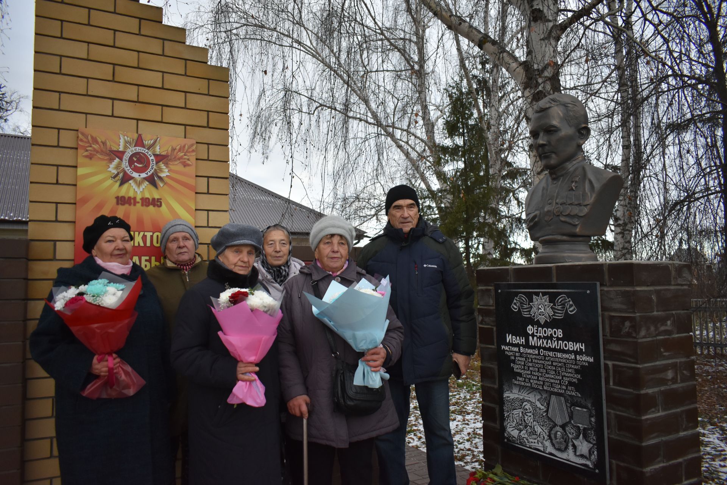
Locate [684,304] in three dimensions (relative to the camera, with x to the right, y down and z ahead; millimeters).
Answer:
(1663, 319, 2436)

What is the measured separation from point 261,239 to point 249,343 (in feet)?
2.16

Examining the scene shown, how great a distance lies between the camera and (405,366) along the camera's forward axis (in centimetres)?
285

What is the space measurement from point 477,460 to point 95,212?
3730 mm

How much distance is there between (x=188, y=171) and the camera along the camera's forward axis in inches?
131

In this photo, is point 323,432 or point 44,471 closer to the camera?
point 323,432

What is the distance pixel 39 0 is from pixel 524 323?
11.8ft

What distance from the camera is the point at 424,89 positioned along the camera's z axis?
5.81 m

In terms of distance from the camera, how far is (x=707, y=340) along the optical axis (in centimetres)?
927

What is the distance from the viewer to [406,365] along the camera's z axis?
2854mm

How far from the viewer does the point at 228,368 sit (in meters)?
2.13

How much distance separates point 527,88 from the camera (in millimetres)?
4375

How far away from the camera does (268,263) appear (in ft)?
11.0

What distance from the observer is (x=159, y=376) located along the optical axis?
2453 millimetres

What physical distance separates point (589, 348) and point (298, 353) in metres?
1.50

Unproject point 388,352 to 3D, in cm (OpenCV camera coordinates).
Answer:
(13, 58, 247)

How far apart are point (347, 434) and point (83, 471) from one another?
1251 mm

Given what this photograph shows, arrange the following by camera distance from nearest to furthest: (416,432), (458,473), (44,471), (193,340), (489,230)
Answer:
(193,340) < (44,471) < (458,473) < (416,432) < (489,230)

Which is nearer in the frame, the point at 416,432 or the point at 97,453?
the point at 97,453

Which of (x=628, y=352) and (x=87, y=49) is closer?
(x=628, y=352)

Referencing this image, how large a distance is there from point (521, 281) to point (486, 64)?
764 cm

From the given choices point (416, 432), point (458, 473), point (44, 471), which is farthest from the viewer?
point (416, 432)

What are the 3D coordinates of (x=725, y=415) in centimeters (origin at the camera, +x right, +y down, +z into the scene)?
(403, 193, 523)
